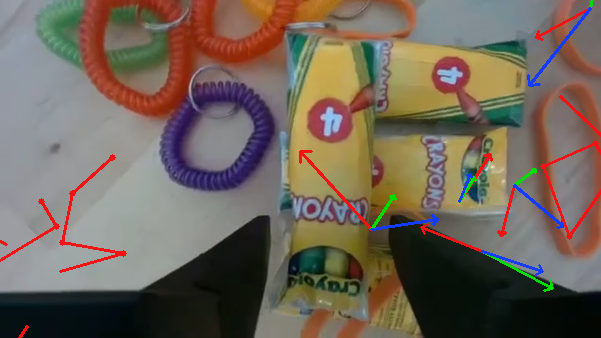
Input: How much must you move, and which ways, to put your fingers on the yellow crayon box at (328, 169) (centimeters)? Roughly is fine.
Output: left by 0 cm, up by 2 cm, back by 1 cm
